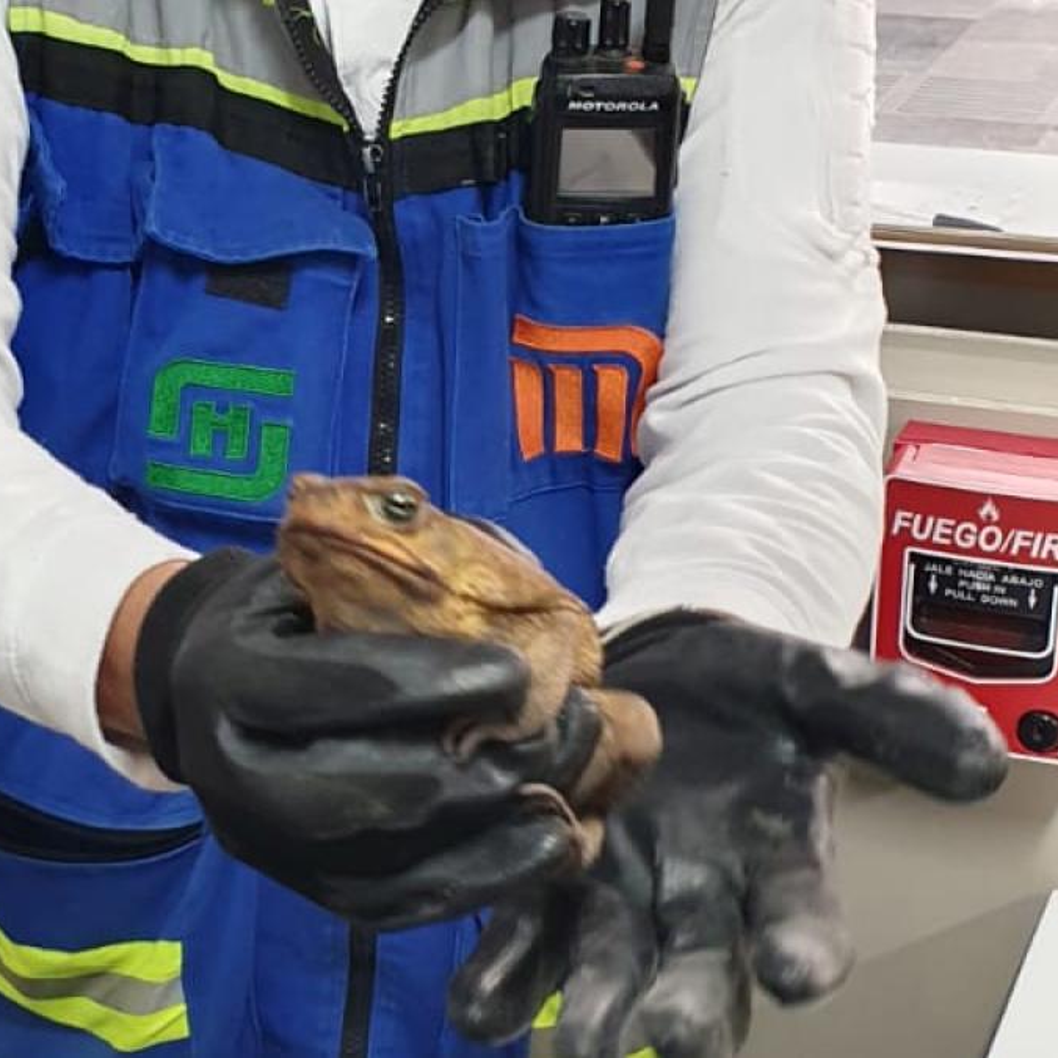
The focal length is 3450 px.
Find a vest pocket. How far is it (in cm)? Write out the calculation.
Position in the image: (234, 340)
Endpoints: (207, 544), (256, 165)
Span in the image = sqrt((256 - 207)**2 + (544 - 165)**2) = 382 px
Real span ~ 15.8 cm
Distance from the camera = focal length * real span / span in the image = 3450 * 15.8 / 382 = 142.7 cm
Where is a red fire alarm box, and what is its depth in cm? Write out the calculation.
Position in the image: (1007, 577)
Endpoints: (969, 430), (1052, 760)
Span in the image = sqrt((1052 - 969)**2 + (760 - 430)**2) = 340 px
Real span ~ 16.1 cm
Distance from the camera = focal length * real span / span in the image = 3450 * 16.1 / 340 = 163.4 cm
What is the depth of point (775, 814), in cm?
112.6
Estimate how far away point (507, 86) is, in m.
1.445
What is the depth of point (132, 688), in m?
1.169
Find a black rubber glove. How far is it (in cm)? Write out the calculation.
Position in the image: (720, 842)
Endpoints: (507, 1038), (886, 665)
Span in the image = sqrt((886 - 507)**2 + (1038 - 665)**2) = 532 px
Real span ~ 17.2 cm
Distance from the camera = focal length * real span / span in the image = 3450 * 17.2 / 532 = 111.5 cm
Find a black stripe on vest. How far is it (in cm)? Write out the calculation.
Position in the image: (264, 121)
Endpoints: (19, 65), (522, 166)
Span in the image = sqrt((522 - 19)**2 + (166 - 65)**2) = 513 px
Real span ~ 21.3 cm
Distance from the camera = focal length * real span / span in the image = 3450 * 21.3 / 513 = 143.2 cm
